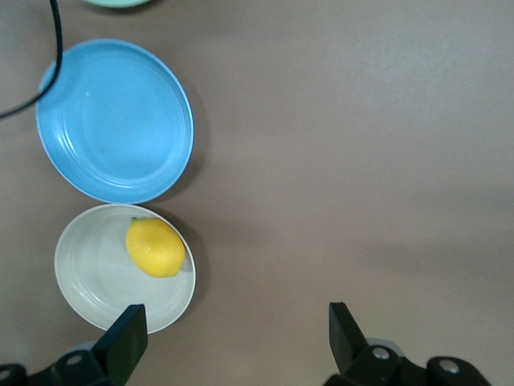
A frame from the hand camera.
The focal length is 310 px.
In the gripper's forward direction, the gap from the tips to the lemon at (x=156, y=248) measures 0.21 m.
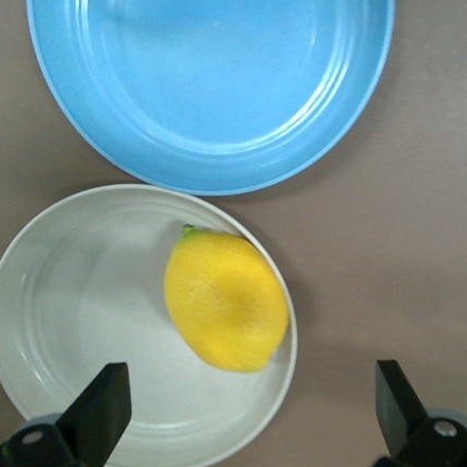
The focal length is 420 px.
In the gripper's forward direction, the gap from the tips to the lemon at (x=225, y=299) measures 0.06 m.
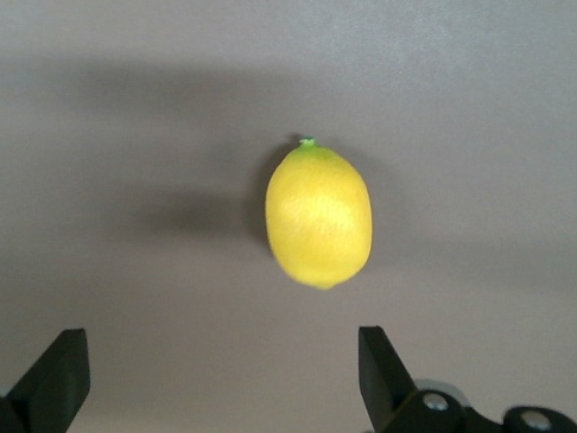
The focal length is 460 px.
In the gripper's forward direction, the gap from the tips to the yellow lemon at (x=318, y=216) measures 0.07 m.
